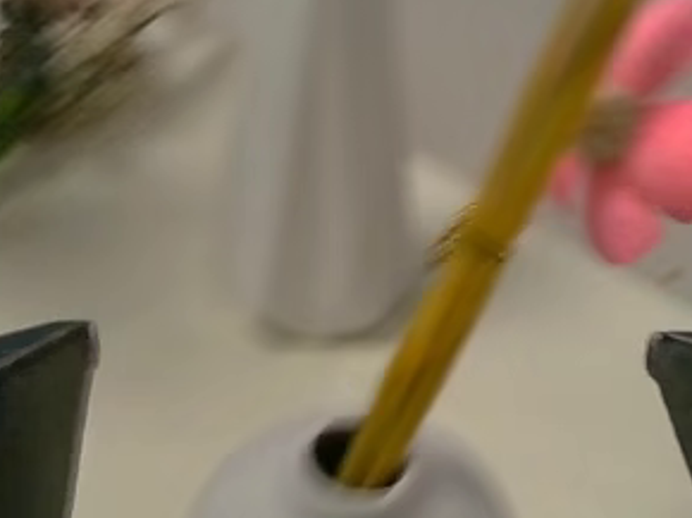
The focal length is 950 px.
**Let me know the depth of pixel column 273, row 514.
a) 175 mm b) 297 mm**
a

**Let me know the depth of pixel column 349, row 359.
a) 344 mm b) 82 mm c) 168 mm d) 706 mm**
a

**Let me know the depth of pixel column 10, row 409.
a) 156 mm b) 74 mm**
b

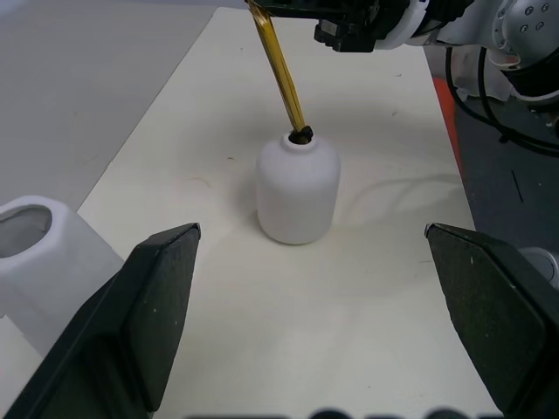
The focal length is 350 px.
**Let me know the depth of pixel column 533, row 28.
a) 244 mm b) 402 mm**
a

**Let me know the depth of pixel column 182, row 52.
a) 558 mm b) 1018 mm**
a

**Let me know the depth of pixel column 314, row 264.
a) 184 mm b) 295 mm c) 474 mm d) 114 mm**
b

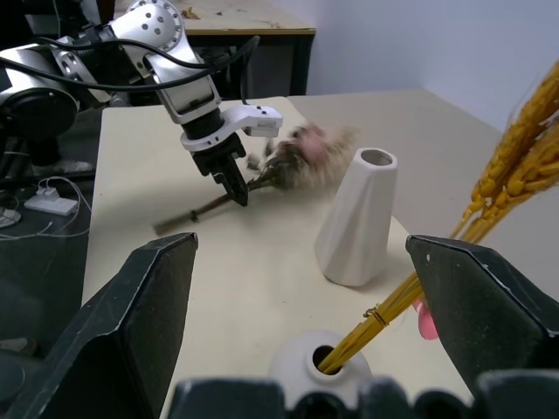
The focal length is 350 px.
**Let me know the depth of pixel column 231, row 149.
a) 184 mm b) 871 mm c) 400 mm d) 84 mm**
c

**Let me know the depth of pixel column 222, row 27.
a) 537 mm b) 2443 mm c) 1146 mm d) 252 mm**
c

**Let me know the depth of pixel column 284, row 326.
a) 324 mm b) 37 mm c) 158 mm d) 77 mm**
a

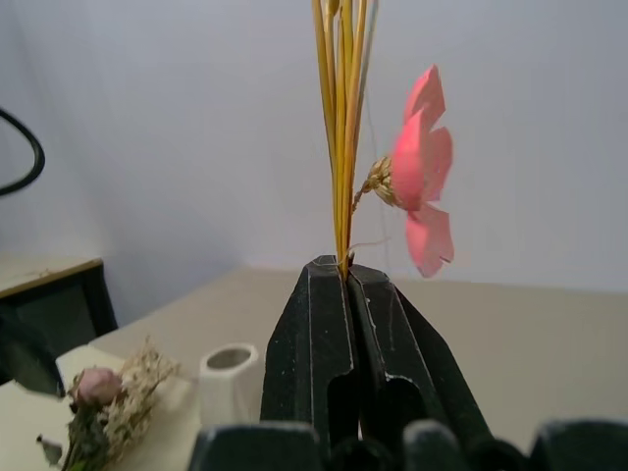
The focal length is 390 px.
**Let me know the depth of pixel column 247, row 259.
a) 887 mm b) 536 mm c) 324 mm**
a

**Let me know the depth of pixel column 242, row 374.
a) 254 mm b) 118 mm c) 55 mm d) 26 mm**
a

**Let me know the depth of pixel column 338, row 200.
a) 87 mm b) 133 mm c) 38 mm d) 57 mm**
a

